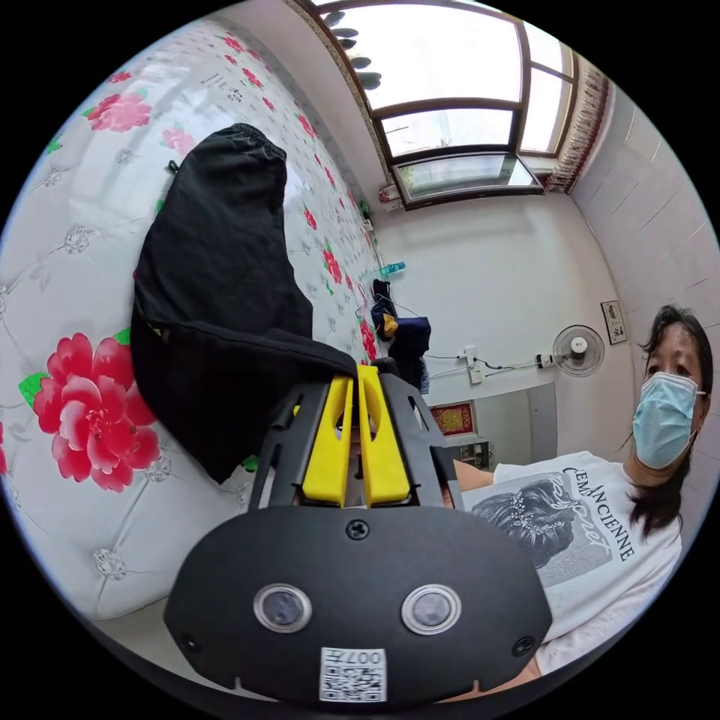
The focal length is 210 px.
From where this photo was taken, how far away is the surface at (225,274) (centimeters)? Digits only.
21.1
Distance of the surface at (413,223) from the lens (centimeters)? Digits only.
147.6
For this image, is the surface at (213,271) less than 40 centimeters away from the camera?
Yes
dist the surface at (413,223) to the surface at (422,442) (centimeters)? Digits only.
190.1
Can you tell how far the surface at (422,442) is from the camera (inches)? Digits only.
3.1
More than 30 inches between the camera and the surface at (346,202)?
Yes
